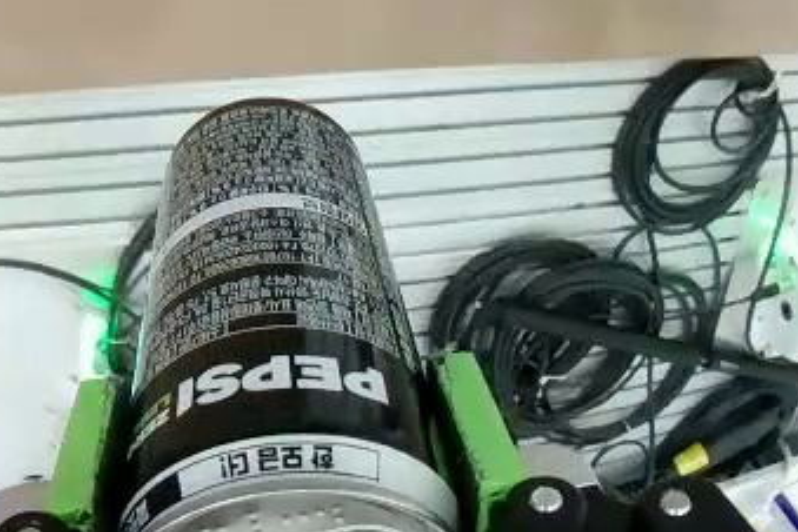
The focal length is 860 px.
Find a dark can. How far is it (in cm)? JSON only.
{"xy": [288, 526], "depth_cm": 10.6}
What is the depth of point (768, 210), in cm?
77.5
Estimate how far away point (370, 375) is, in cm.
12.6
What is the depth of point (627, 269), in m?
0.76
